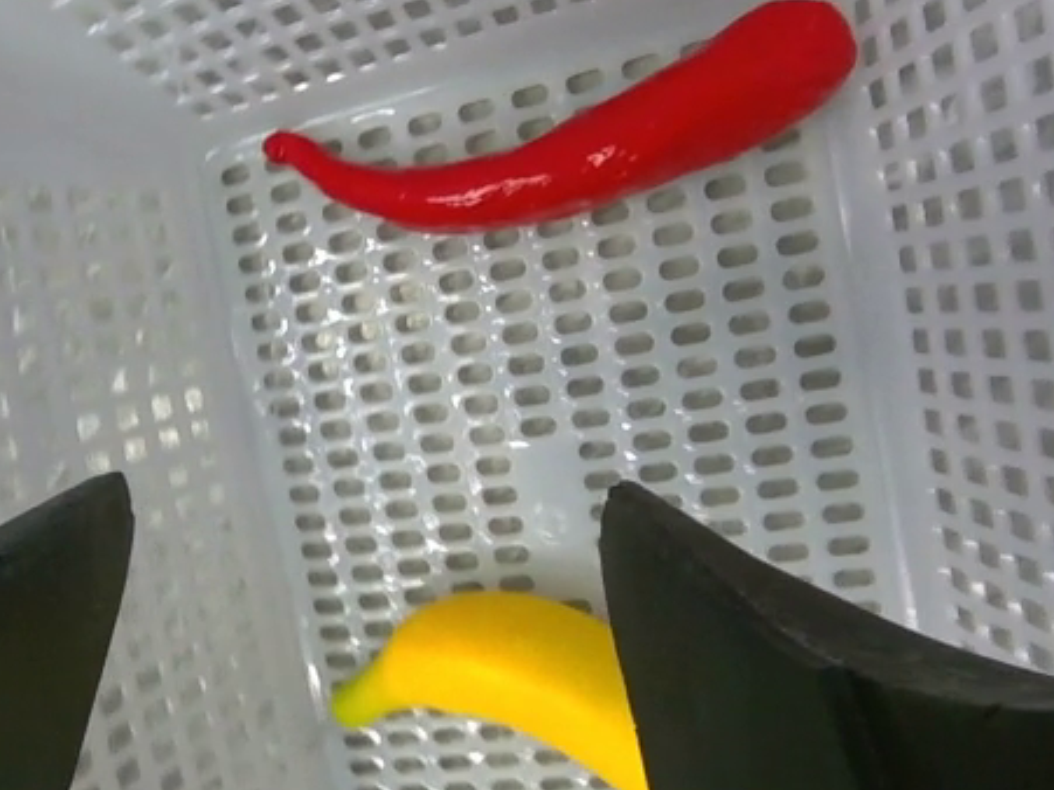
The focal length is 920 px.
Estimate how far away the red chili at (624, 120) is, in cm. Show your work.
Real size ≈ 13.9 cm
Edge pixels: (332, 197), (854, 60)
Size in the image = √((854 - 332)² + (197 - 60)²) = 540 px
Depth = focal length × real size / size in the image = 920 × 13.9 / 540 = 23.7 cm
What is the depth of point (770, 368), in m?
0.256
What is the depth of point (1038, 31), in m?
0.166
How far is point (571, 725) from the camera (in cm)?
24.7
